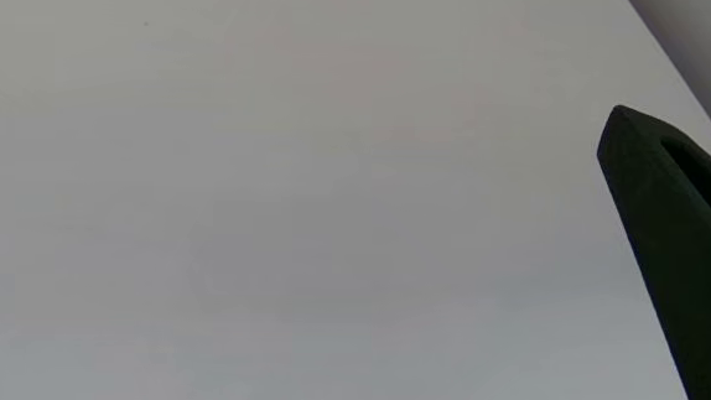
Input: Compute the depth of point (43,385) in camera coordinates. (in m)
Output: 0.315m from the camera.
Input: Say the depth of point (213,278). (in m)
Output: About 0.381m.
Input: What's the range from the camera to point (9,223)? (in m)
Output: Around 0.377m.
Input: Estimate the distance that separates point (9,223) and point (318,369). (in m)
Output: Estimated: 0.168m.
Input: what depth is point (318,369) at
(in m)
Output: Point (318,369) sits about 0.356m away.
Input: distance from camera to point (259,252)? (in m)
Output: Somewhere near 0.399m.
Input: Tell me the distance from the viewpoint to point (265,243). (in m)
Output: Looks like 0.404m.
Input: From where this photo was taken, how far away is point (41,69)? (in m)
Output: Roughly 0.474m from the viewpoint.
